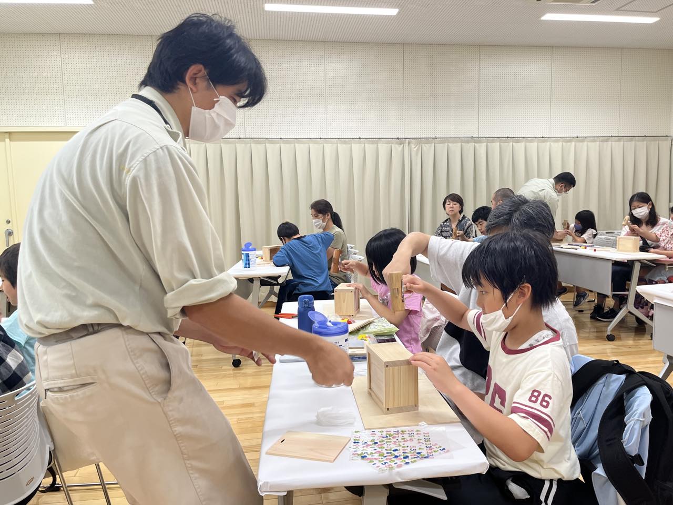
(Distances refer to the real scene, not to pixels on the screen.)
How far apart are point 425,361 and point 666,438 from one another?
1.88 ft

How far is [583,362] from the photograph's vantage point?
135 cm

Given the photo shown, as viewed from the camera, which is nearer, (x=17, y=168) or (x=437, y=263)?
(x=437, y=263)

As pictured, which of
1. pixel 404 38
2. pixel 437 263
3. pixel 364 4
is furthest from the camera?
pixel 404 38

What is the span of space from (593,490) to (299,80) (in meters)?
5.80

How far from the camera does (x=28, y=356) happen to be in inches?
71.6

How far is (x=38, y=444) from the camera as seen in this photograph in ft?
4.51

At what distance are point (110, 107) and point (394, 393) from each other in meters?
5.75

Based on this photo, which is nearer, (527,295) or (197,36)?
(197,36)

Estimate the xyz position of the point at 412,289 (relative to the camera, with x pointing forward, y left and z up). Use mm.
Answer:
(1632, -268, -131)

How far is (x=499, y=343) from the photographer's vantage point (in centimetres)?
130

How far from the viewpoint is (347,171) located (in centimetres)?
617

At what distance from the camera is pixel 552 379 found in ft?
3.58

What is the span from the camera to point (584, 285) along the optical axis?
4.52 m

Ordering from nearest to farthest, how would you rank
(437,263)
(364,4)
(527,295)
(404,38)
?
(527,295)
(437,263)
(364,4)
(404,38)

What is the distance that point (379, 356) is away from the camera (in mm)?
1176

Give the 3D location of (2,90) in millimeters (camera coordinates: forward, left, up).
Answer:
(5527, 3993, 1942)

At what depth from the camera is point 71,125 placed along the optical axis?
18.6ft

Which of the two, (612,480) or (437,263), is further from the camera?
(437,263)

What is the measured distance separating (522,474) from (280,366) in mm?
779

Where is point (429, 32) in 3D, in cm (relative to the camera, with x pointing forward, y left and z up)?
(577, -116, 274)

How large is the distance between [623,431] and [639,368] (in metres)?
2.88

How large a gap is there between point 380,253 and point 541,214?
738 millimetres
